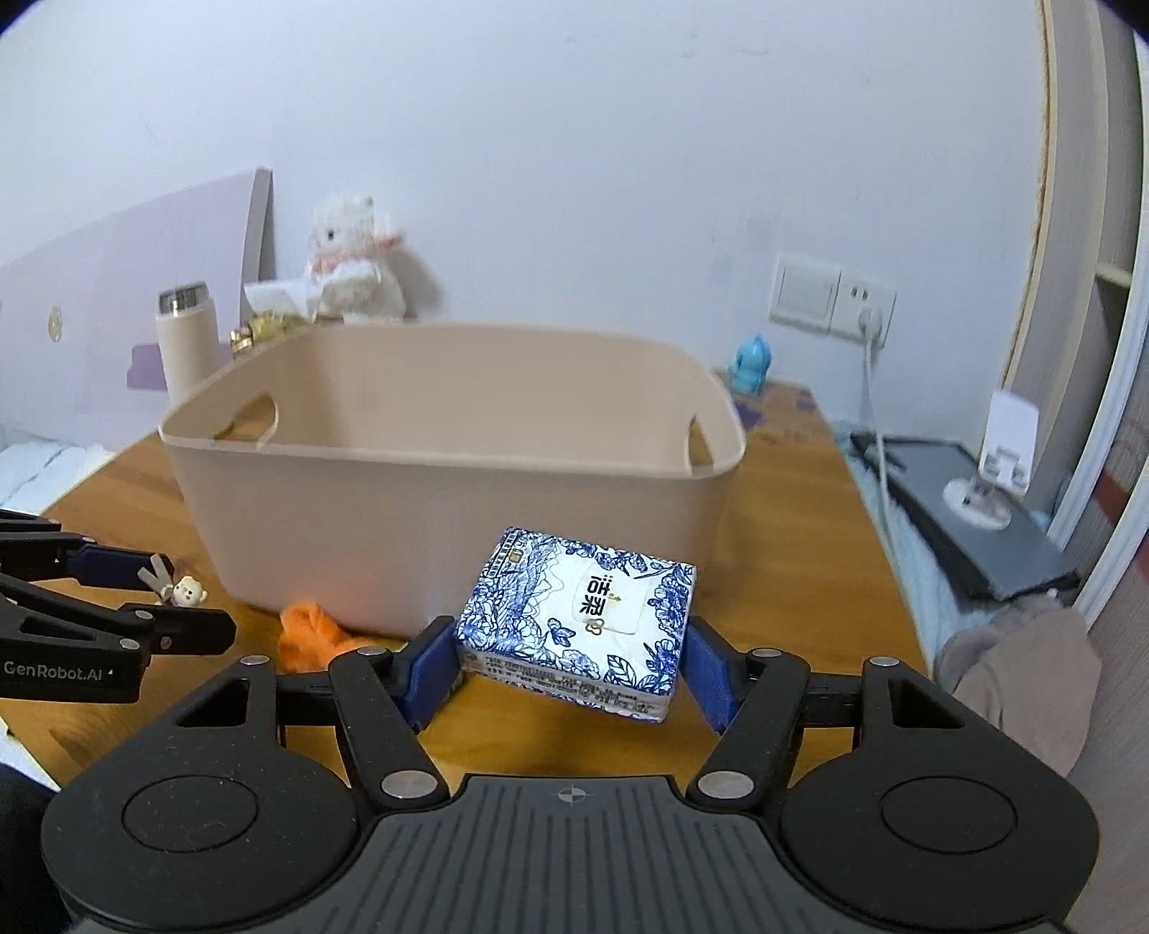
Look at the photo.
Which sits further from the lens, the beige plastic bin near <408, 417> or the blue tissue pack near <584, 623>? The beige plastic bin.
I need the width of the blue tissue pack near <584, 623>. Approximately 5.5 centimeters.
